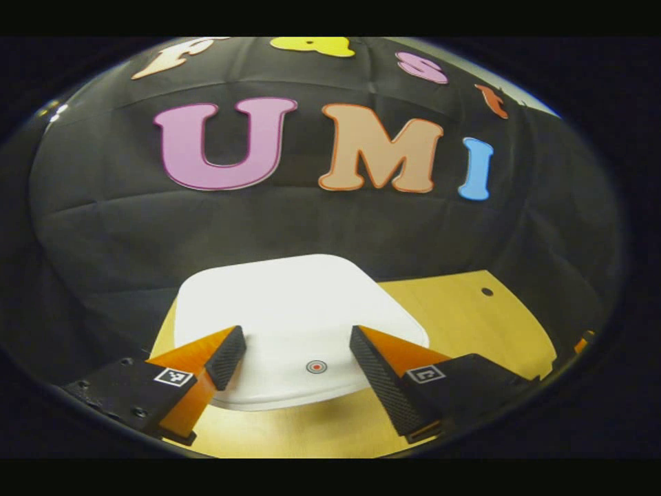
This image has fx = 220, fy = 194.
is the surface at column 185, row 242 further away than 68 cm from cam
No.

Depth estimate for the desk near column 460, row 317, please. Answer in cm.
Maybe 54.3 cm.

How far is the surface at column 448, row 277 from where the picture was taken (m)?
0.737 m or so.

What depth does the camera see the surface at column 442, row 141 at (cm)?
Depth: 50.3 cm.

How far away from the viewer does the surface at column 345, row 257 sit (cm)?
Maybe 64.3 cm.

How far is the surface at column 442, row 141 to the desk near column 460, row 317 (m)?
It's about 0.583 m.

